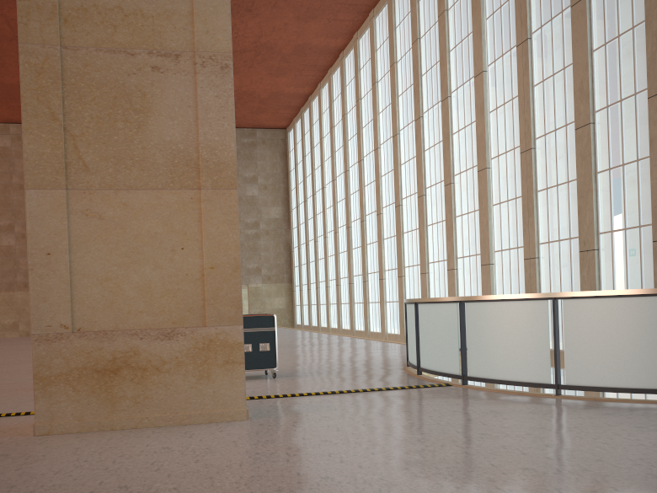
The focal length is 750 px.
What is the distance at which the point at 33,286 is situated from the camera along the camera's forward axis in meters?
10.7

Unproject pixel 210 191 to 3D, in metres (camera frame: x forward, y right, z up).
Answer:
(11.41, -1.77, 0.82)

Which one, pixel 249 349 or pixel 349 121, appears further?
pixel 349 121

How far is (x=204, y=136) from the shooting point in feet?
37.6

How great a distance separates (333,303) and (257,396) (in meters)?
37.7

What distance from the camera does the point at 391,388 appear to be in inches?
564

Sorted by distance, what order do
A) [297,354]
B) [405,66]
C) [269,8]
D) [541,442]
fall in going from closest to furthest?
[541,442], [297,354], [405,66], [269,8]

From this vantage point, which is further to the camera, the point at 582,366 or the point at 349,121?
the point at 349,121

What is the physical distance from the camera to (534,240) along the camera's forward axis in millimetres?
23898

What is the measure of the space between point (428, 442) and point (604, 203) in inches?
538

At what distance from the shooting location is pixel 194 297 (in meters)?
11.2

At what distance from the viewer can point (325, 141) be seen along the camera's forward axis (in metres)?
53.1

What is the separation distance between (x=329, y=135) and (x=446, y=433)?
4346cm

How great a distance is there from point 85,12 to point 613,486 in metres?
9.52

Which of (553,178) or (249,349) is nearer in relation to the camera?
(249,349)

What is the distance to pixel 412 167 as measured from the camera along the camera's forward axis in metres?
35.6

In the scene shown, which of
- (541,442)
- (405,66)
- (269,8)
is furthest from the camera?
(269,8)

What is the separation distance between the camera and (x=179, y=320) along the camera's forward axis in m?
11.2

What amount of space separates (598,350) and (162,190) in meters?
7.32

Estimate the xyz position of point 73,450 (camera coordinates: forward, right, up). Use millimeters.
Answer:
(9292, -3217, -2571)

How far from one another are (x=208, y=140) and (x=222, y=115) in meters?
0.44

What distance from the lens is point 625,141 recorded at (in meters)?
19.5

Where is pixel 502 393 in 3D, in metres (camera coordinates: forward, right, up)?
(13.17, 3.13, -2.63)
